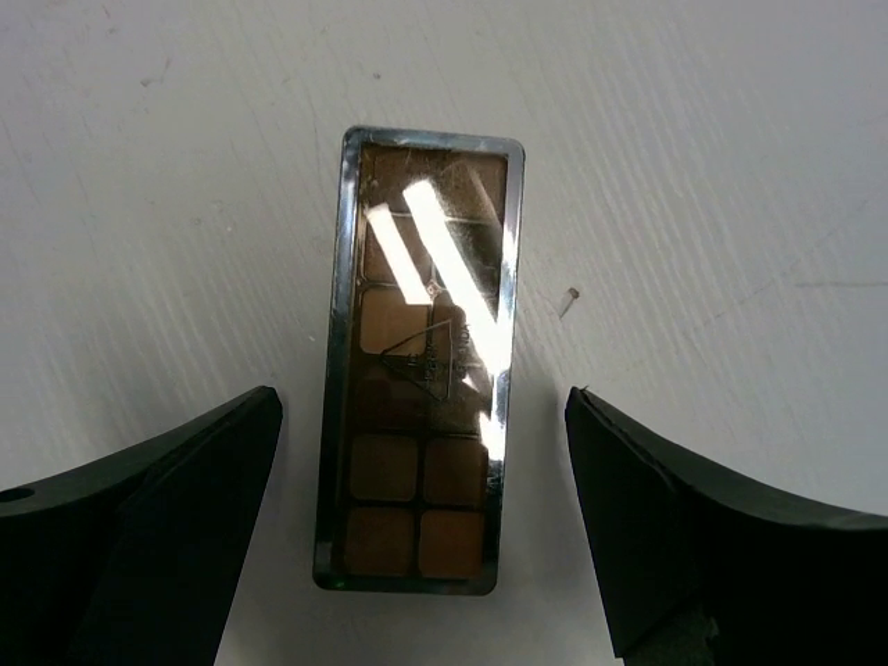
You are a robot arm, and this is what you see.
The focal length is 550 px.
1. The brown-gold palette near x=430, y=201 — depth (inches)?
6.2
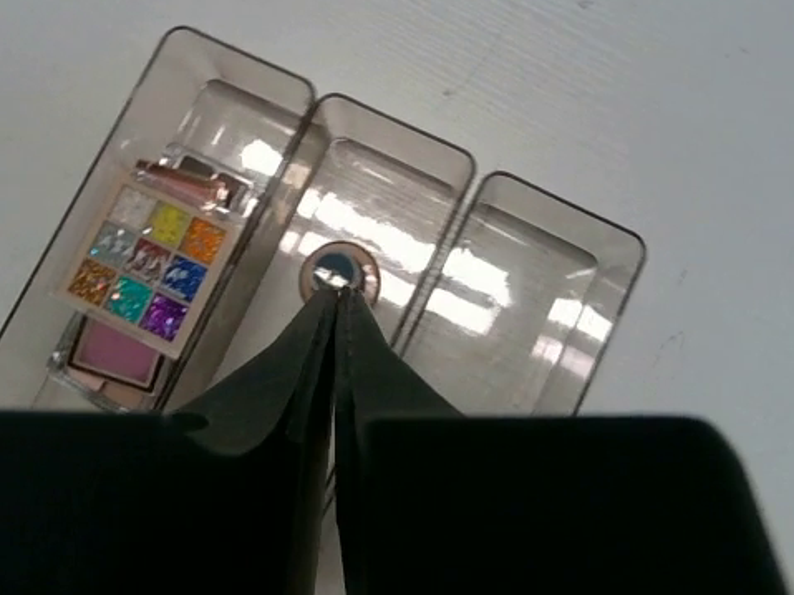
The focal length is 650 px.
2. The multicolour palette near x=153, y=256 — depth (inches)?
11.7
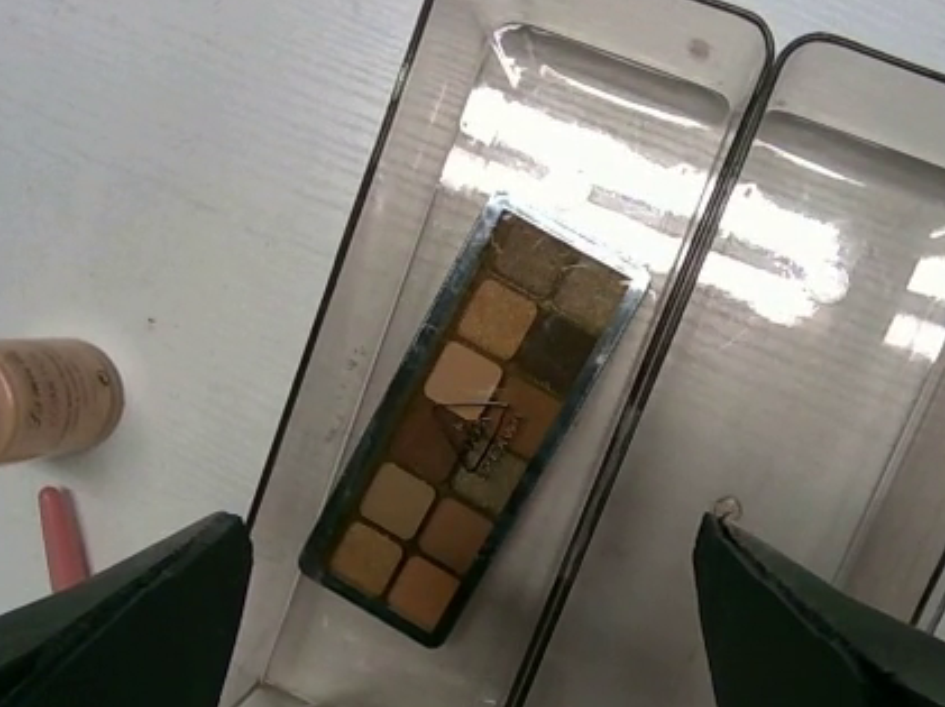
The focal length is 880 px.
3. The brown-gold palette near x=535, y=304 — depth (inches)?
10.1
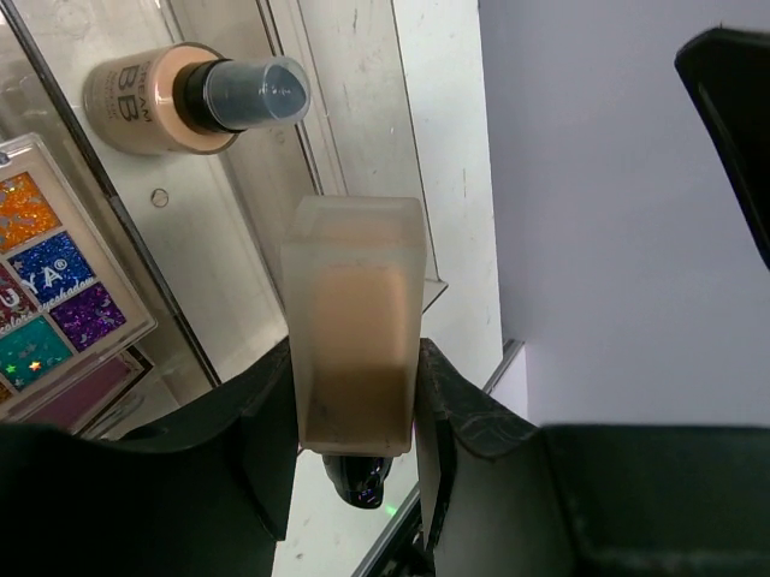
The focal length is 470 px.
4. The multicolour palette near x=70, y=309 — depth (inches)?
5.8
